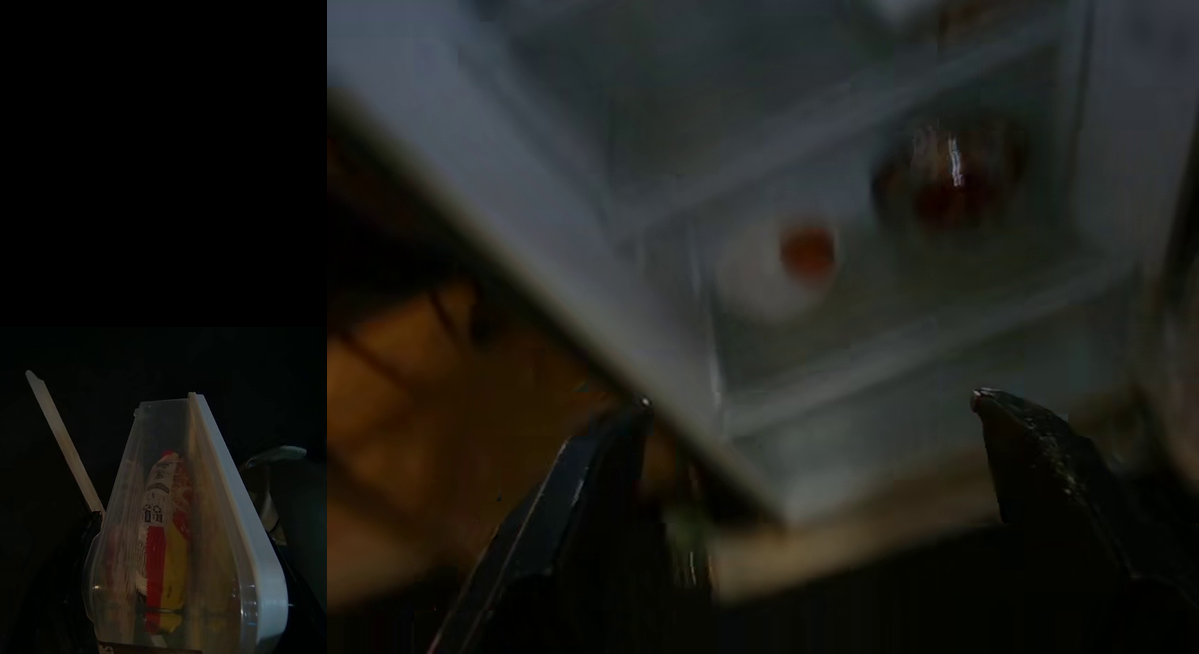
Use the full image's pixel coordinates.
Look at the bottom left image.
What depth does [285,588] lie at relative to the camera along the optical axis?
0.069 meters

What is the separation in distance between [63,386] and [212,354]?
1.046ft

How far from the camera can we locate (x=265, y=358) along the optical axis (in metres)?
0.592

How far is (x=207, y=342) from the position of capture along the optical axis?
576 millimetres

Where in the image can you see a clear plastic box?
[200,552]

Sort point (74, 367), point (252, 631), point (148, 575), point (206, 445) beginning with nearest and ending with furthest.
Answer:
point (252, 631), point (148, 575), point (206, 445), point (74, 367)

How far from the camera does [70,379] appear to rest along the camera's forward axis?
0.567 meters

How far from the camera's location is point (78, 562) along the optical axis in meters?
0.078

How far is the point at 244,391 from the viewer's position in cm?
60.3

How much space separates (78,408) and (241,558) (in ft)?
1.879

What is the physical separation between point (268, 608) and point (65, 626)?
1.94 inches

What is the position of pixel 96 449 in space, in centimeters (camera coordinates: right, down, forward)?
(-14.4, -8.9, 59.5)

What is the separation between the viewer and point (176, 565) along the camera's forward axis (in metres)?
0.104

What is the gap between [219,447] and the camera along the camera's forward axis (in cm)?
14.4

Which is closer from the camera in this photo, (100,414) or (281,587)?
(281,587)

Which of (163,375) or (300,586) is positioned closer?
(300,586)

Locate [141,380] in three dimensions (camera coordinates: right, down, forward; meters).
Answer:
(-0.047, -0.230, 0.581)
